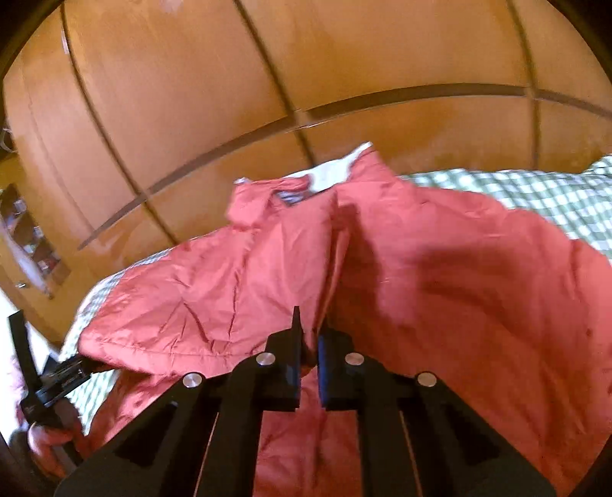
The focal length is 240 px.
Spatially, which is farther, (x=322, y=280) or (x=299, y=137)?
(x=299, y=137)

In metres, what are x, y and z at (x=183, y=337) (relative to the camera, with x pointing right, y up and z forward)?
(-0.103, -0.070, 0.178)

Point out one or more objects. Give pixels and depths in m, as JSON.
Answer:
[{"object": "red collared garment", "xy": [214, 291], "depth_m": 0.216}]

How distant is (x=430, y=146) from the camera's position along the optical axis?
0.281 metres

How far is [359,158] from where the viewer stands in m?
0.241

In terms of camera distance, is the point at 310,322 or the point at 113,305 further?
the point at 113,305

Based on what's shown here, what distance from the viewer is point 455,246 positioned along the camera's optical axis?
0.449 ft

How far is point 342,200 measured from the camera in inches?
8.17

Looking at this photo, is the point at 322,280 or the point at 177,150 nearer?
the point at 322,280

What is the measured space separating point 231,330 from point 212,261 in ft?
0.347

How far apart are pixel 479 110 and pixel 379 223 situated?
0.894ft

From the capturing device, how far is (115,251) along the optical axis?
559 mm

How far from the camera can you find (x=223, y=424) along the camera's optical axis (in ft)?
0.154

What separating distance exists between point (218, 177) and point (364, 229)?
1.026 ft

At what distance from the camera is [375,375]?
6.6 centimetres

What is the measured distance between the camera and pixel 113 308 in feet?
0.800

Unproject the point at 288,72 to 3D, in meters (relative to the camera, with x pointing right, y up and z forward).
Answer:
(-0.018, 0.240, 0.238)

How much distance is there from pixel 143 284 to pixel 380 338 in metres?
0.281
